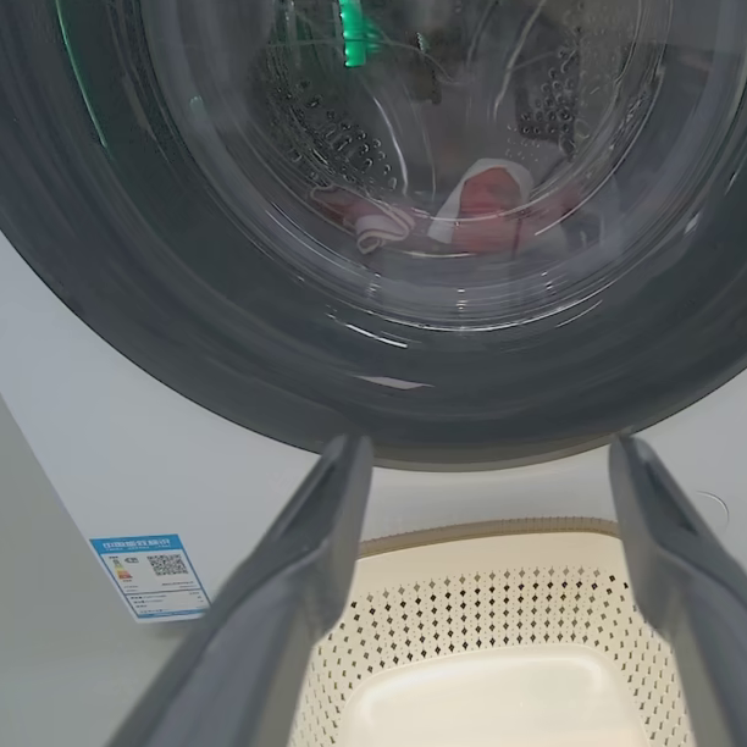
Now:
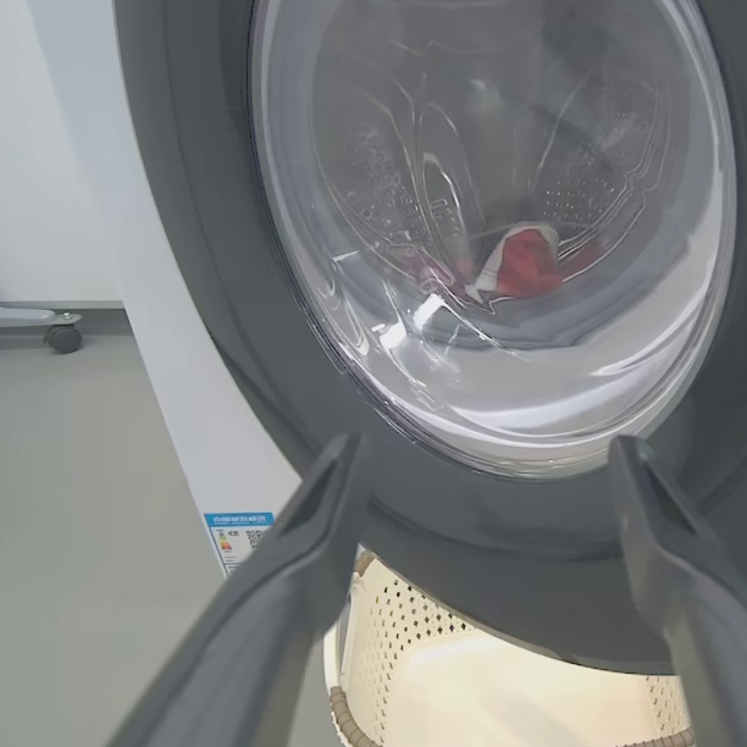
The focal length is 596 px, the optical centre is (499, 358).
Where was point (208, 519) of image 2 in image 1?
[95, 545]
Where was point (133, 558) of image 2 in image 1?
[21, 581]
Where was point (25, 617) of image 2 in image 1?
out of view
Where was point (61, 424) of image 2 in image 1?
out of view
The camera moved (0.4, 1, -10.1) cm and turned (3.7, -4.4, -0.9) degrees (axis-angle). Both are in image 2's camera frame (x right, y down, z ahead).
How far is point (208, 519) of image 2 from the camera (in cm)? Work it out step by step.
Match in image 1: (95, 545)
Lens distortion: too large to triangulate
Depth by eye ≈ 52.8 cm
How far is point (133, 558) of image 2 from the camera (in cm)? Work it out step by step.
Match in image 1: (21, 581)
Lens distortion: too large to triangulate
Depth by eye ≈ 64.8 cm
